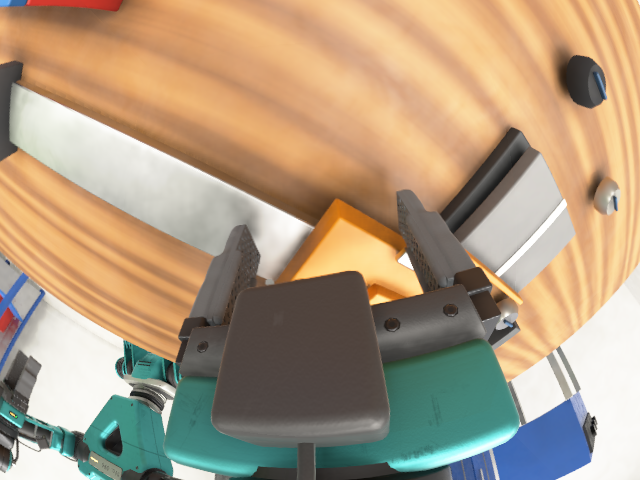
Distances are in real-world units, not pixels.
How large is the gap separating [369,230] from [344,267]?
0.098 ft

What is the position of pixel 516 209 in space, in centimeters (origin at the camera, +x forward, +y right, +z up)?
(14.3, 14.4, 2.2)

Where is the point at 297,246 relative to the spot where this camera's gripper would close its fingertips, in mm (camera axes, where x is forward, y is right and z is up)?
(25, -19, -14)

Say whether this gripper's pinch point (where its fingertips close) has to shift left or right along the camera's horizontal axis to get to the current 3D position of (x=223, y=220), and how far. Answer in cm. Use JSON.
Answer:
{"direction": "left", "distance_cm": 7.0}

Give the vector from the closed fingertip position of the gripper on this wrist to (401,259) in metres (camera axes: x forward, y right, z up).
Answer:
(-0.009, 0.048, -0.021)

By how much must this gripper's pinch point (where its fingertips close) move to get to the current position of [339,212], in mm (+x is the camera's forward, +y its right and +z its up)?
(-13, 9, 7)

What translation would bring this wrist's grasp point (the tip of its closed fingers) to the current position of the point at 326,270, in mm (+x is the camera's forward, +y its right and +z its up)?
(5, 2, -29)

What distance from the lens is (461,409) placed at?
41 millimetres

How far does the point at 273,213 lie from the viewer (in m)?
0.166

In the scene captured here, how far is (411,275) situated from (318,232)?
73 millimetres

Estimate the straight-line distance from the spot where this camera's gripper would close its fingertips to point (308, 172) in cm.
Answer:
3.7

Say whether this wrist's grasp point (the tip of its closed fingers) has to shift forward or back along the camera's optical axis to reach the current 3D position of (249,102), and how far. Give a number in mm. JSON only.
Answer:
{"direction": "back", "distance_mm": 25}

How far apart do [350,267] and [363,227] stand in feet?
0.097

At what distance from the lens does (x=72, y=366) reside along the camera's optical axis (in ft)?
4.705

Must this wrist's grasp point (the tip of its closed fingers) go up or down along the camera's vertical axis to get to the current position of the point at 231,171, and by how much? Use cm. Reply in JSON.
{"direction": "up", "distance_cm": 3.8}

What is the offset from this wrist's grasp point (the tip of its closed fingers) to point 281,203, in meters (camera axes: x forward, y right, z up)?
(0.013, -0.029, 0.016)

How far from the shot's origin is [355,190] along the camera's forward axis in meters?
0.172

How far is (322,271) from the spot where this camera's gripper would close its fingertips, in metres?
0.030

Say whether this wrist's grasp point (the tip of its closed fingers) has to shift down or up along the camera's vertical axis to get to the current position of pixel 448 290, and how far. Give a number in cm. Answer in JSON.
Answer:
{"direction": "down", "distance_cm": 2.5}

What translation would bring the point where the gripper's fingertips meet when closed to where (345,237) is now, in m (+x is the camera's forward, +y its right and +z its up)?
(-0.011, 0.013, -0.008)
